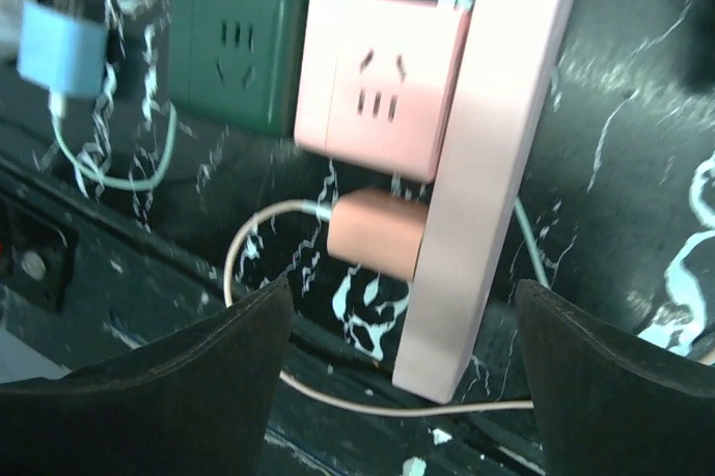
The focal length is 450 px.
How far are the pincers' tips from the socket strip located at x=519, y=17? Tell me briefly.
I'd put it at 95 mm.
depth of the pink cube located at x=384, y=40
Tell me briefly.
The depth is 155 mm.
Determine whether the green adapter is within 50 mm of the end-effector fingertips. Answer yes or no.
no
